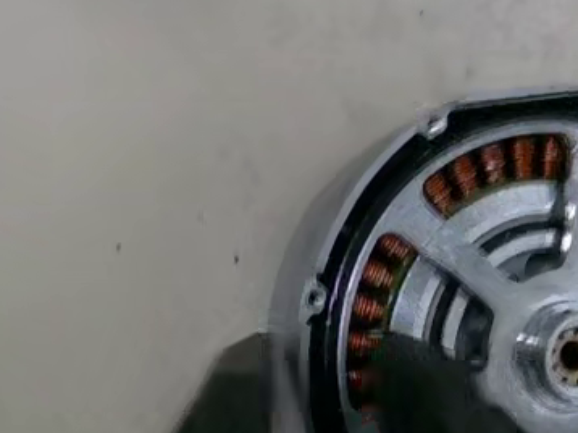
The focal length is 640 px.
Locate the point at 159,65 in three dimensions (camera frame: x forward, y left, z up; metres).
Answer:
(0.123, 0.025, 0.028)

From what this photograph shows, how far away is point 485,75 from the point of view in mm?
143

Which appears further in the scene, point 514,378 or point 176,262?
point 176,262

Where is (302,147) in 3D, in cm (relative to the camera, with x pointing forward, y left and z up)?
(13.0, -0.3, 1.3)

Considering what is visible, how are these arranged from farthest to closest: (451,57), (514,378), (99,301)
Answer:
(451,57), (99,301), (514,378)

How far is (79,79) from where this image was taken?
119 mm

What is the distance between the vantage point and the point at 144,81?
0.402ft

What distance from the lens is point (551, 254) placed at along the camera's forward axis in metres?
0.104

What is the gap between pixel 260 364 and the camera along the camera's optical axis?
81 millimetres

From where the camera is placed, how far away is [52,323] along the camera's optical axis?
114 millimetres

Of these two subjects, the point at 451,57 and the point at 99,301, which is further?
the point at 451,57

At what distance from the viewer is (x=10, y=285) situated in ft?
0.371

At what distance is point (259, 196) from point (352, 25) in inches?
1.61

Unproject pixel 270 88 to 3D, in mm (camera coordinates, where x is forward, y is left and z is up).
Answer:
(129, 4, 25)

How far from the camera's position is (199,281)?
122 mm

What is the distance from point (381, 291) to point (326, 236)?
0.012 metres

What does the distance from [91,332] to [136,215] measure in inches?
0.92

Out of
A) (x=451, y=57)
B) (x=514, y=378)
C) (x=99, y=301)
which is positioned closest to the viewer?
(x=514, y=378)

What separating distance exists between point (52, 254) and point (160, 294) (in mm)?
21

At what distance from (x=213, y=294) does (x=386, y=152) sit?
43mm

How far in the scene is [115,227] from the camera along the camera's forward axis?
11.9cm

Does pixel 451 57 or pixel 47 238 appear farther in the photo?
pixel 451 57

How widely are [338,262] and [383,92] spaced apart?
0.049 metres
